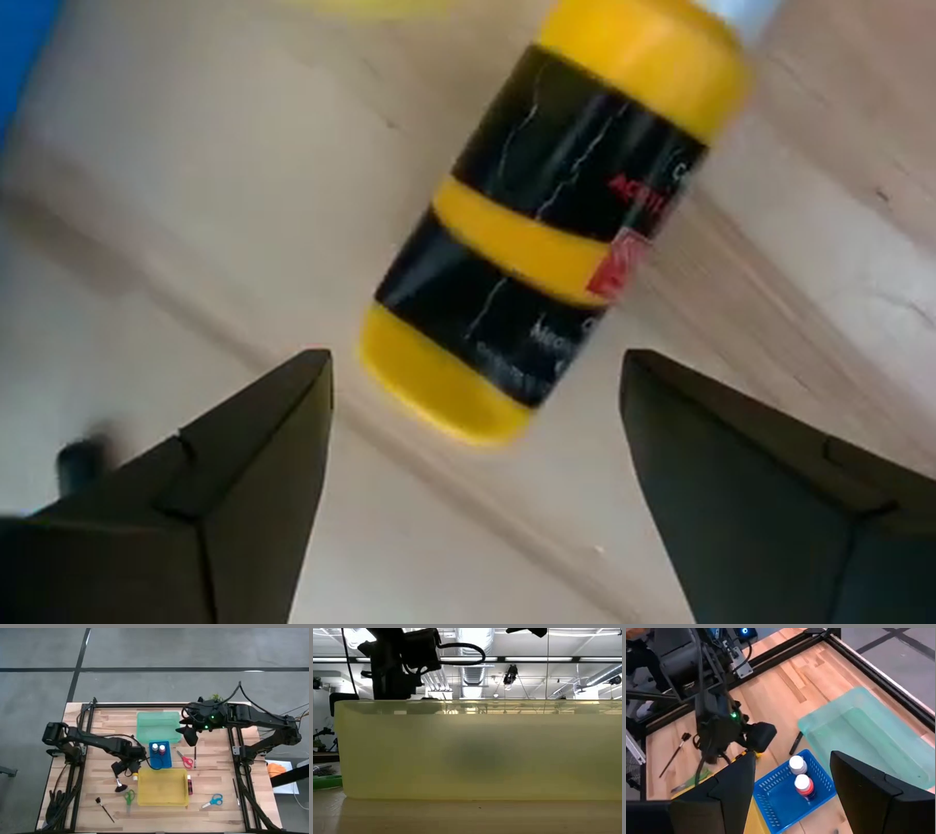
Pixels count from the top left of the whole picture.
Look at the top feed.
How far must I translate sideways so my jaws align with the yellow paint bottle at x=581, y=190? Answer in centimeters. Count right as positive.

1.5

